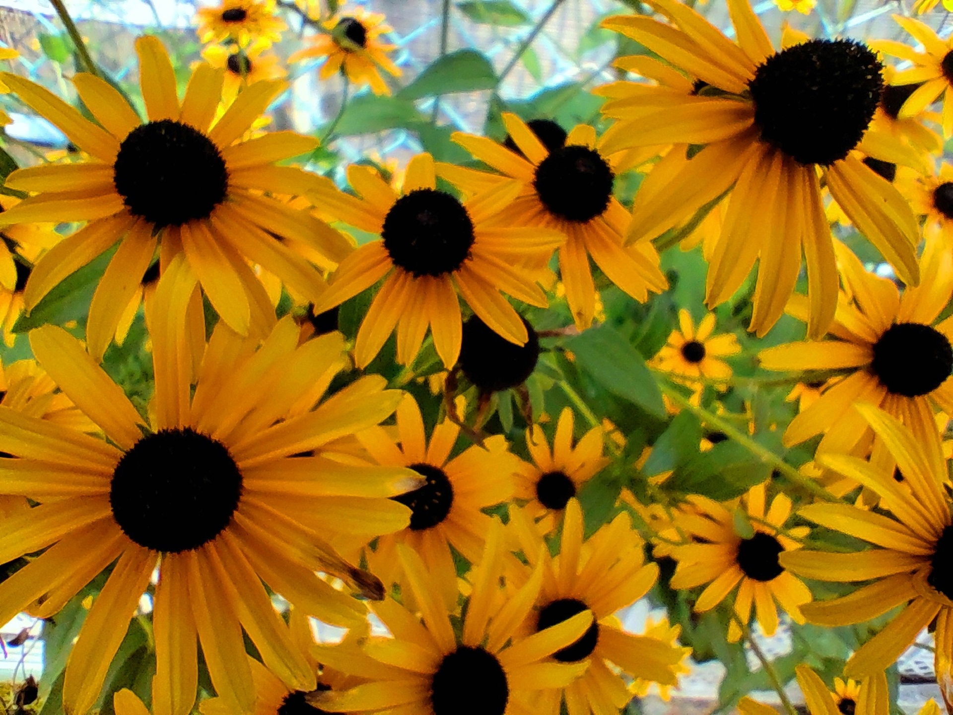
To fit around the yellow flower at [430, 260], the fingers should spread five centimetres.
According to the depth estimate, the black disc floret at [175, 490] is twelve centimetres from the camera.
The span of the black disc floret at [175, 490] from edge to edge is two centimetres.
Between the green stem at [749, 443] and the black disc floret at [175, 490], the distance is eleven centimetres.
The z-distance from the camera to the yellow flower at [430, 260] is seventeen centimetres.
